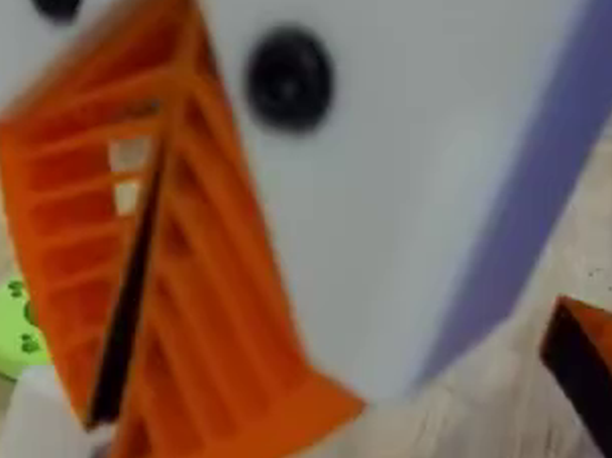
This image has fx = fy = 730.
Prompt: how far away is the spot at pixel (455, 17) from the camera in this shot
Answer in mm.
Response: About 75 mm from the camera.

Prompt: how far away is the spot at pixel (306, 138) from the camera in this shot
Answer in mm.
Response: About 88 mm from the camera.

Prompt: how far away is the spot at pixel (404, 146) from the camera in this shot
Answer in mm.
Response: About 81 mm from the camera.

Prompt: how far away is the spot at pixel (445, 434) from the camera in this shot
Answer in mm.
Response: About 392 mm from the camera.

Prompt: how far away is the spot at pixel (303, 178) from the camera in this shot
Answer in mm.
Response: About 89 mm from the camera.

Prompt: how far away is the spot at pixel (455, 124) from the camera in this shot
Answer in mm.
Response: About 78 mm from the camera.

